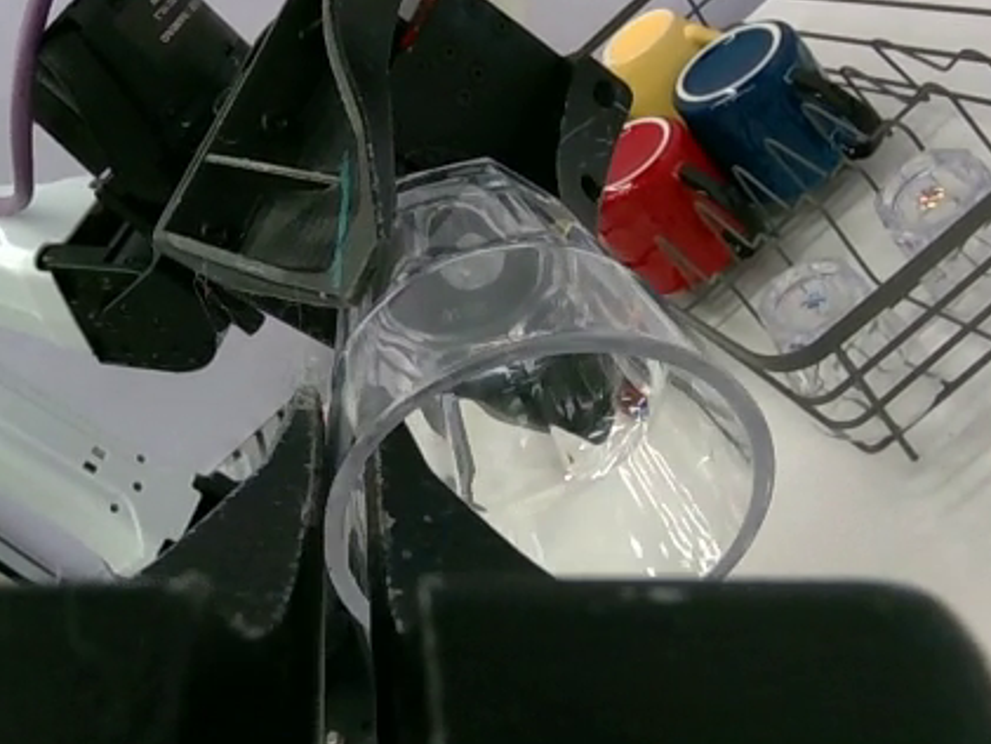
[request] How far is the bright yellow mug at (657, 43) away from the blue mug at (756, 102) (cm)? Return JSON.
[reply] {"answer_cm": 9.9}
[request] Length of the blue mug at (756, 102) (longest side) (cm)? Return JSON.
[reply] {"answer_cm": 11.0}
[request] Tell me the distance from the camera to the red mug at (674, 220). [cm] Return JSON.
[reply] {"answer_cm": 56.1}
